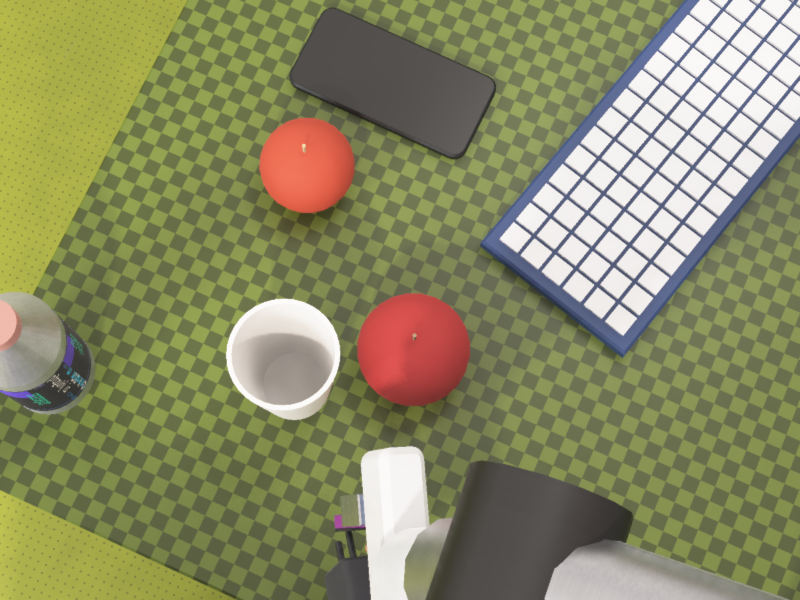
Q: Tell me how far into the scene the cup at pixel <284, 357> sits, measured from the camera. Use cm.
A: 100.3 centimetres from the camera.
Q: Tell me how far into the scene the spot at <502, 113> sits, measured from the camera. Use cm.
A: 105.1 centimetres from the camera.
Q: Tell me how far into the scene the phone at pixel <393, 83> sits, measured from the camera. Use cm.
A: 104.8 centimetres from the camera.
Q: Tell me how far into the scene the plug at pixel <348, 574> sits, measured from the camera. Use cm.
A: 85.5 centimetres from the camera.
Q: Tell me how far into the scene the spot at <17, 375> sits, measured from the camera. Use cm.
A: 88.6 centimetres from the camera.
Q: Tell me how far into the scene the spot at <516, 583> sits, measured from the camera. Use cm.
A: 64.1 centimetres from the camera.
Q: What's the distance from my viewpoint to the keyboard at pixel <659, 166> (cm)?
A: Maybe 102.8 centimetres.
